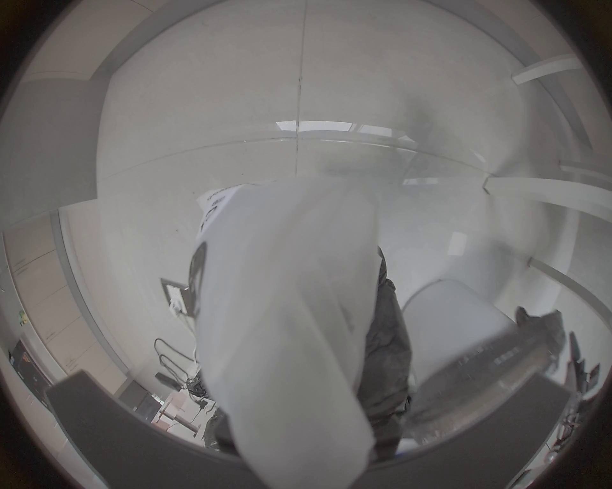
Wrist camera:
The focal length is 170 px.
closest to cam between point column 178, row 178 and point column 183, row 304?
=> That's point column 178, row 178.
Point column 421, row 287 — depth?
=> The depth is 11.2 inches.
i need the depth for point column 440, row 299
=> Looks like 11.2 inches.
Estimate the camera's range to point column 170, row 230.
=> It's 12.3 inches away.
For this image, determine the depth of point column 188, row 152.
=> It's about 9.8 inches away.
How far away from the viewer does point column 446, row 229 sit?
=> It's about 9.6 inches away.
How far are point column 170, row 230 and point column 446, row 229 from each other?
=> Roughly 22.5 inches.
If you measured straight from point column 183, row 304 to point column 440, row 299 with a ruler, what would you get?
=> Around 25.6 inches.
